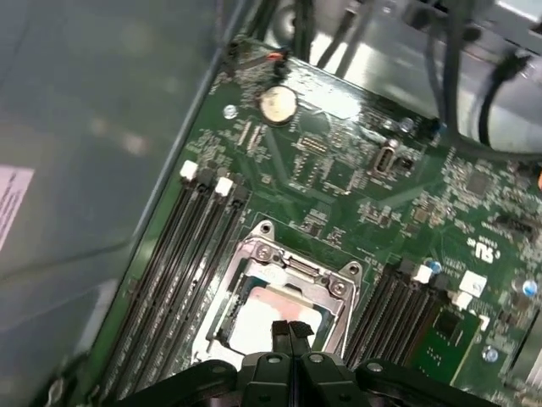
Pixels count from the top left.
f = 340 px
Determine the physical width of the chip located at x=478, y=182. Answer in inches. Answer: 0.5 in
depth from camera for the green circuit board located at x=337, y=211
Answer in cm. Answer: 19.3 cm
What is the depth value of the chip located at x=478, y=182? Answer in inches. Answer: 7.5 in
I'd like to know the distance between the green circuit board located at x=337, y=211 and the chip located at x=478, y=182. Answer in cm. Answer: 8.3 cm
